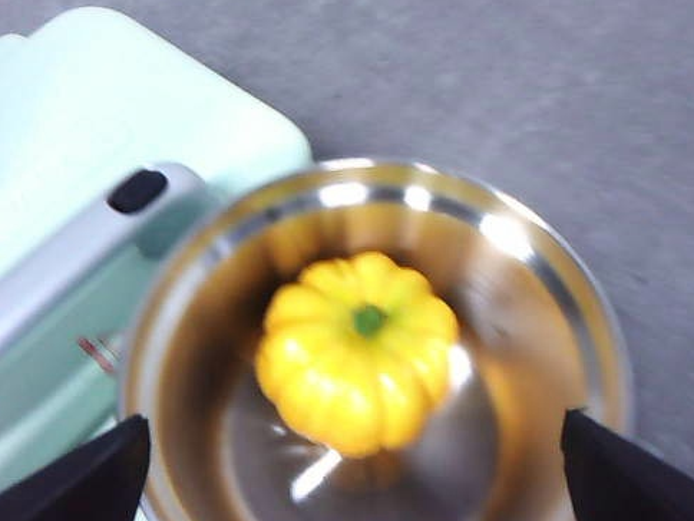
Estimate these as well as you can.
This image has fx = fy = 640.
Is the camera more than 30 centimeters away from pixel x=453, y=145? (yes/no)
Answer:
yes
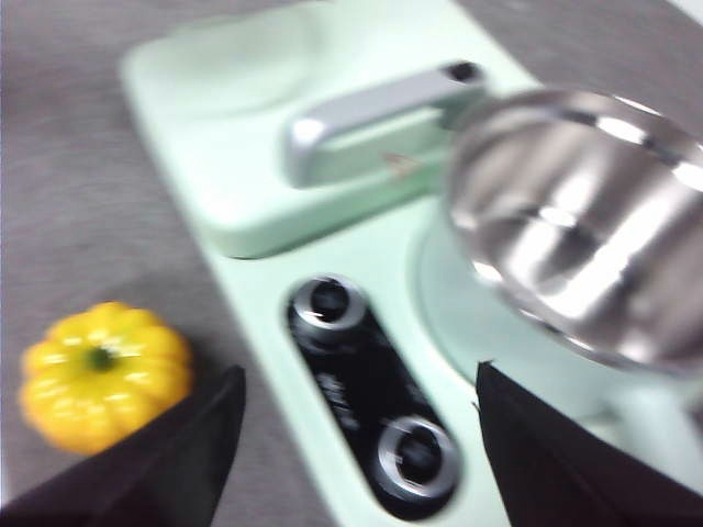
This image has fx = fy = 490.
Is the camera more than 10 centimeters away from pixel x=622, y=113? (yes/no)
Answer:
yes
